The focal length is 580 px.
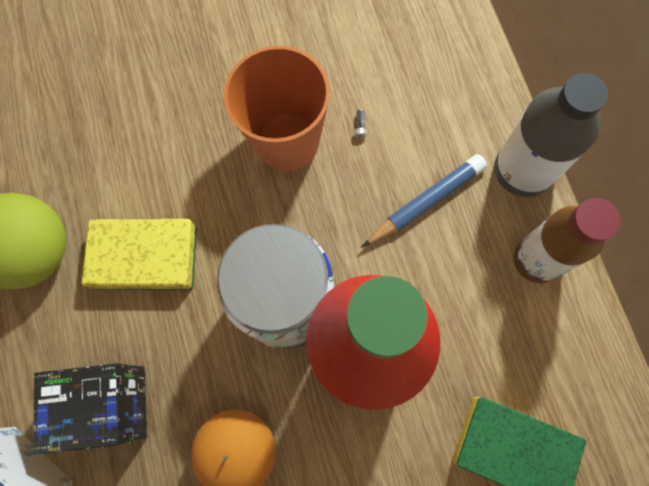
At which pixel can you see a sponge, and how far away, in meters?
[516, 448], 0.463 meters

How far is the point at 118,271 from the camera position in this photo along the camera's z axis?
0.512 m

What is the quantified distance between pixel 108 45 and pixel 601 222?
493mm

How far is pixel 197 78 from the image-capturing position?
1.915 feet

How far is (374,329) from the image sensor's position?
0.715 ft

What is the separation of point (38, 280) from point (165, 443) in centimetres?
17.8

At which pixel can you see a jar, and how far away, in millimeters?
(273, 283), 415 millimeters

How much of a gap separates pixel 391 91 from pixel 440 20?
0.094m

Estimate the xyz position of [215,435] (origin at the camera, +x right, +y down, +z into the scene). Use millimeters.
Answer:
(-83, 147, 444)

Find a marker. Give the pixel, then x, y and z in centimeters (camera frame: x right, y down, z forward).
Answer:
(429,198), at (9.5, -4.0, 52.7)

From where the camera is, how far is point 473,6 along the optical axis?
0.593 meters

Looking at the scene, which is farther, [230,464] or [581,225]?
[230,464]

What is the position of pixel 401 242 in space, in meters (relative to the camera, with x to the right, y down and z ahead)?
(0.071, 0.000, 0.535)

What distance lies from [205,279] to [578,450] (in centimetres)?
34.4

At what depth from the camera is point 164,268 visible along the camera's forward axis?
1.678ft

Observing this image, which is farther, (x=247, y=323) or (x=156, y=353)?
(x=156, y=353)

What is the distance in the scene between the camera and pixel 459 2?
59.5cm

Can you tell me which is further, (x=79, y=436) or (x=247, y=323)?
(x=79, y=436)

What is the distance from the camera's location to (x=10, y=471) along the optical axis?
437 mm

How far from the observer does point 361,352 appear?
0.250 m
